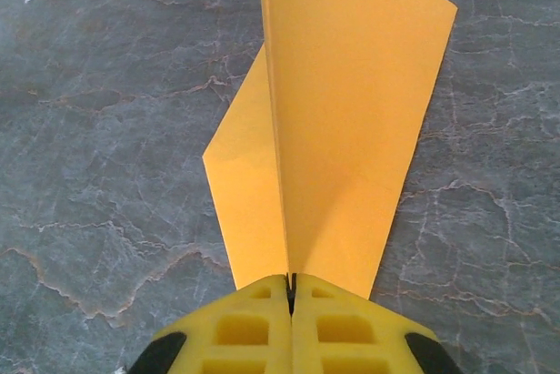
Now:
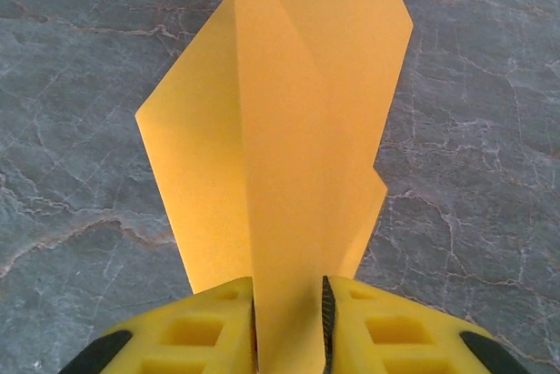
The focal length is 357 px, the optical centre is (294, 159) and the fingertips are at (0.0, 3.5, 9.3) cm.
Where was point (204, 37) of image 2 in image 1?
[251, 77]
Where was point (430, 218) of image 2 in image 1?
[481, 206]
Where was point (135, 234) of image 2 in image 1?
[213, 261]
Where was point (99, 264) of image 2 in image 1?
[190, 289]
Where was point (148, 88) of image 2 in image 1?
[209, 134]
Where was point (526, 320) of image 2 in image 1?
out of view
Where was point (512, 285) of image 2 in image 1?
out of view
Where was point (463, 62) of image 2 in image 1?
[507, 22]
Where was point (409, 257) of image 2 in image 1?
[461, 251]
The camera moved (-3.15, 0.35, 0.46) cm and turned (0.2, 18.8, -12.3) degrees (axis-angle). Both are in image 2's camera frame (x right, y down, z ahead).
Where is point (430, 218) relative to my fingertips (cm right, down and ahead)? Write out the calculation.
Same point in image 1: (481, 206)
Lens distortion: small
Corrected for the turn = (481, 206) rotated by (-0.2, -18.8, 12.3) degrees = (338, 226)
Parallax in x = 338 − 430 = -92 px
Pixels from centre = 338 − 294 = 44 px
Depth = (focal length × move right − pixels from centre × move ahead) / parallax = (357 × (-3.15) − 44 × 0.46) / (-92) = (-1124.55 − 20.24) / (-92) = -1144.79 / (-92) = 12.4 cm
Right of the camera = (x − centre x) × depth / focal length = (430 − 294) × 12.4 / 357 = 4.7 cm
Down from the camera = (y − centre y) × depth / focal length = (218 − 159) × 12.4 / 357 = 2.0 cm
From the fingertips = (right, down, depth) − fingertips = (4.7, 2.0, 12.4) − (0.0, 3.5, 9.3) = (4.7, -1.5, 3.1) cm
Between the fingers? no
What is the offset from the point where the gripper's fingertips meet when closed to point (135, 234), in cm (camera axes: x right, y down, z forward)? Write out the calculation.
Same point in image 1: (213, 261)
Lens distortion: small
Corrected for the turn = (213, 261) rotated by (-0.2, -18.8, 12.3) degrees = (50, 242)
Parallax in x = 50 − 135 = -85 px
Pixels from centre = 50 − 294 = -244 px
Depth = (focal length × move right − pixels from centre × move ahead) / parallax = (357 × (-3.15) − (-244) × 0.46) / (-85) = (-1124.55 − (-112.24)) / (-85) = -1012.31 / (-85) = 11.9 cm
Right of the camera = (x − centre x) × depth / focal length = (135 − 294) × 11.9 / 357 = -5.3 cm
Down from the camera = (y − centre y) × depth / focal length = (234 − 159) × 11.9 / 357 = 2.5 cm
From the fingertips = (right, down, depth) − fingertips = (-5.3, 2.5, 11.9) − (0.0, 3.5, 9.3) = (-5.3, -1.0, 2.6) cm
Between the fingers? no
